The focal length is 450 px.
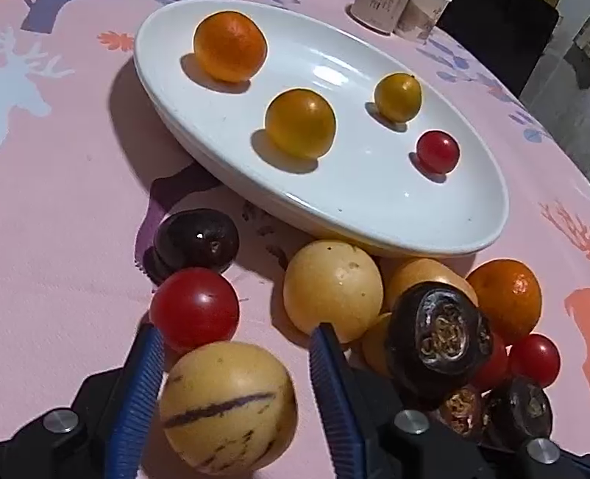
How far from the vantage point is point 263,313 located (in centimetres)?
18.3

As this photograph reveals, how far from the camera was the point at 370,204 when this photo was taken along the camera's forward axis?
25.3 centimetres

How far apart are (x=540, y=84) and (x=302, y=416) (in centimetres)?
194.6

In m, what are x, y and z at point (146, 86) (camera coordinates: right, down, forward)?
(-0.067, -0.071, 0.193)

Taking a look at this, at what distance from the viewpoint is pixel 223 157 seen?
178mm

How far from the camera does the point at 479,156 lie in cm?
31.9

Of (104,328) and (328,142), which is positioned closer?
(104,328)

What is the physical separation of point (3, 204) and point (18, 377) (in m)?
0.078

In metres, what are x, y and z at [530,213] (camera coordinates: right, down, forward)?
(0.212, -0.022, 0.367)

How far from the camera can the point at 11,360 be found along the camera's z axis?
12.2 centimetres

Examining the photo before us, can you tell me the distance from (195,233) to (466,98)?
0.458 metres

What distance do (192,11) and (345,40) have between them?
0.468 feet

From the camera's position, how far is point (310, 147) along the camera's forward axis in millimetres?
235

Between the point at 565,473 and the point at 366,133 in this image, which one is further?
the point at 366,133

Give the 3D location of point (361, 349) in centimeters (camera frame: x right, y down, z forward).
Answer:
(2.8, 4.6, 18.5)

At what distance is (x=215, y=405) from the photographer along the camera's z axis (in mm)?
95

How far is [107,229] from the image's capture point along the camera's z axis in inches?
6.91

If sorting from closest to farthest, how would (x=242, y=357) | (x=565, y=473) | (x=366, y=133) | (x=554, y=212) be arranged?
(x=565, y=473) < (x=242, y=357) < (x=366, y=133) < (x=554, y=212)

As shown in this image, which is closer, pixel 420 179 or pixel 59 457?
pixel 59 457

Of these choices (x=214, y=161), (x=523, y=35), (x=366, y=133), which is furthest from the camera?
(x=523, y=35)

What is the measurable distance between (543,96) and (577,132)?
237mm

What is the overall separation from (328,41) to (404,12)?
294 millimetres

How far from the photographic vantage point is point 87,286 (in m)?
0.154
